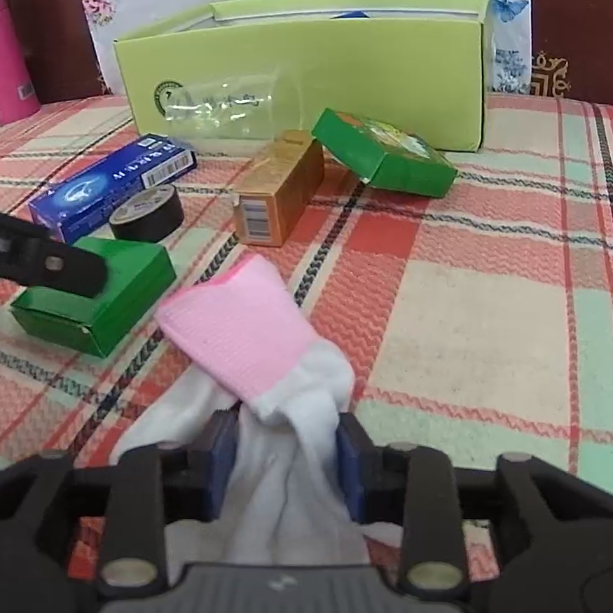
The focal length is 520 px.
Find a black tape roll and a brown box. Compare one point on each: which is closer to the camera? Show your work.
Black tape roll: at (153, 214), depth ≈ 28.0 cm
Brown box: at (273, 192), depth ≈ 24.9 cm
Comparison: 24.9 < 28.0
Closer to the camera: brown box
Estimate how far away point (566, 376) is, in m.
0.177
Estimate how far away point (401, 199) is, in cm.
28.7
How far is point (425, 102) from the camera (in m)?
0.306
